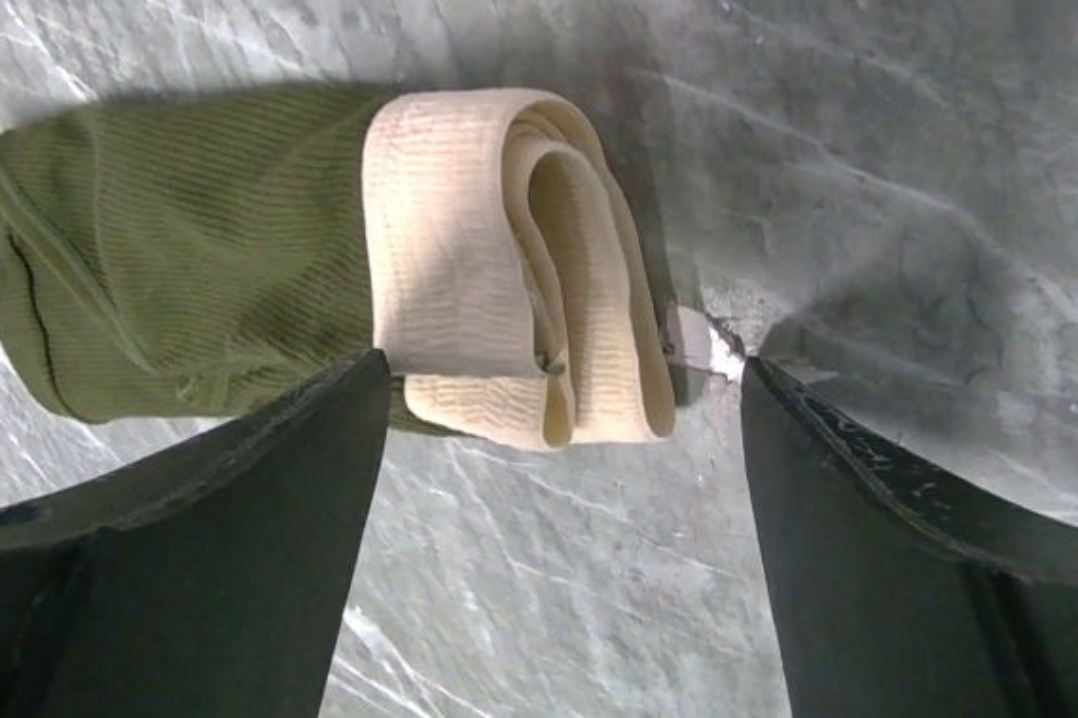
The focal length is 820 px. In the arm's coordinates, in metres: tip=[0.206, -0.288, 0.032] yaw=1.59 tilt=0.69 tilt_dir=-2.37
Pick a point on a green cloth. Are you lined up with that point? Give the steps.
Green cloth: pixel (177, 262)
Going straight down, the gripper lands at: (563, 371)
Error right in the image ≈ -0.110 m
Error up in the image ≈ -0.001 m
Image right, in the arm's axes = (cos(yaw), sin(yaw)) = (cos(1.59), sin(1.59)) = (-0.019, 1.000)
Image up, in the arm's axes = (-sin(yaw), cos(yaw)) = (-1.000, -0.019)
Move = error right × image right + error up × image up = -0.110 × (-0.019, 1.000) + (-0.001) × (-1.000, -0.019) = (0.003, -0.110) m
Target = tip + move = (0.206, -0.288) + (0.003, -0.110) = (0.209, -0.398) m
Length of the move = √(0.003² + (-0.110)²) = 0.110 m
Lined up (within 0.02 m)? 0.110 ≥ 0.02, so no
